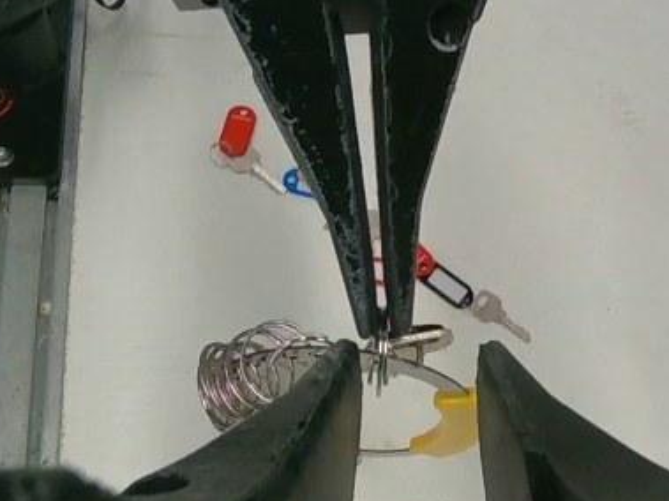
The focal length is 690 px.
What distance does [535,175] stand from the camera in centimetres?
57.8

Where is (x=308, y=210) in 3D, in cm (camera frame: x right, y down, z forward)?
(-1.8, -3.0, 52.9)

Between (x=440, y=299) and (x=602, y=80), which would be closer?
(x=440, y=299)

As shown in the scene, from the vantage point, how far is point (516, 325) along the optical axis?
51.2 centimetres

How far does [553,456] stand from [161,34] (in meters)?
0.564

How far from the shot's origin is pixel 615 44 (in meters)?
0.666

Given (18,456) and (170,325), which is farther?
(170,325)

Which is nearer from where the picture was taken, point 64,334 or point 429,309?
point 64,334

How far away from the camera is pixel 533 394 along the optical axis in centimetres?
10.5

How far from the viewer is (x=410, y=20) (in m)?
0.119

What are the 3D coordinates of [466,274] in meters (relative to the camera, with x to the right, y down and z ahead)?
(0.103, 0.019, 0.526)

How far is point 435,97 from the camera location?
0.130 metres

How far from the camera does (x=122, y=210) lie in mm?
507

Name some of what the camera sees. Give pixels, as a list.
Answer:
- yellow tag (458, 417)

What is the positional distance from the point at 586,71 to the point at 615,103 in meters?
0.042

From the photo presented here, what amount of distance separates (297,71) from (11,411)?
0.389 meters

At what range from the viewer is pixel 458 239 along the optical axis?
53.9 cm

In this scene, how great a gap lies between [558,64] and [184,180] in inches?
14.42
